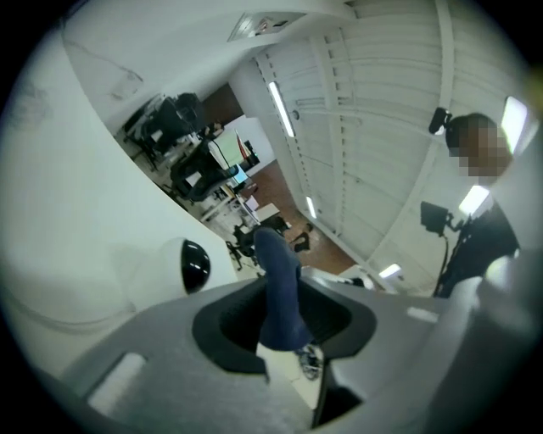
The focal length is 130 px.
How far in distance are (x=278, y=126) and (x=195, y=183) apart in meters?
2.897

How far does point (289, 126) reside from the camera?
2.261m

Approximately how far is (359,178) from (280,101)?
2122 mm

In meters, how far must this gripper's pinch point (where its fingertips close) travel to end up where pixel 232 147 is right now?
1.290

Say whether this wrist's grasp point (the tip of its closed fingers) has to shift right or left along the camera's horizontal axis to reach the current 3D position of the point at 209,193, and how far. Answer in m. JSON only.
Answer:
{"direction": "left", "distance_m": 0.809}

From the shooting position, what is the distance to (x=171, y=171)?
107.0cm

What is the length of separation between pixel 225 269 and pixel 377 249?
3874 mm

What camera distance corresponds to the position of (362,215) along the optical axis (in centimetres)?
287.0

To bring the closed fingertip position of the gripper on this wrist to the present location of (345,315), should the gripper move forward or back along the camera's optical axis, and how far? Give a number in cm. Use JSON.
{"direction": "back", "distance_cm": 5.3}

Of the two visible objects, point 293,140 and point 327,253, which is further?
point 327,253

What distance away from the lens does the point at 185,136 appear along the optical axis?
125.2cm

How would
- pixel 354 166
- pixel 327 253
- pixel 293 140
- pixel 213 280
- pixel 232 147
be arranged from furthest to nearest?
pixel 327 253 > pixel 293 140 > pixel 354 166 > pixel 232 147 > pixel 213 280

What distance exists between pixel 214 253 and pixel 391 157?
7.724ft

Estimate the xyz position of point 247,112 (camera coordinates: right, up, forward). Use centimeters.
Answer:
(-92.8, 316.9, 324.3)

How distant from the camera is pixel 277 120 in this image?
2.894 metres

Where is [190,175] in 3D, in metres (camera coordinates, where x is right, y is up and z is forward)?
(-0.892, 0.406, 1.133)

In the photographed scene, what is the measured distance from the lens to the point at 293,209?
5797 millimetres

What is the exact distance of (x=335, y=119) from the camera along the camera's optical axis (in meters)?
1.665

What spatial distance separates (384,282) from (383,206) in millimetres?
2734

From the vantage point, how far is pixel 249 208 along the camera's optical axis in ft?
8.676

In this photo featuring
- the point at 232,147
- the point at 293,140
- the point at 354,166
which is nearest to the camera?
the point at 232,147

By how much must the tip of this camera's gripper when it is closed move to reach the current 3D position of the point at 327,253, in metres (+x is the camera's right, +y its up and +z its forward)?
(1.822, -1.344, 4.358)

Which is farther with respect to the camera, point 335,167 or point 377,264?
point 377,264

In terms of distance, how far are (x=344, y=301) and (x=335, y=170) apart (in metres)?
2.813

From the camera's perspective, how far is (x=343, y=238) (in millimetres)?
4439

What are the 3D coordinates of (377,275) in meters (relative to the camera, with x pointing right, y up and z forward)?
(3.204, -1.941, 3.247)

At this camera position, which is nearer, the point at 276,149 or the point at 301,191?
the point at 276,149
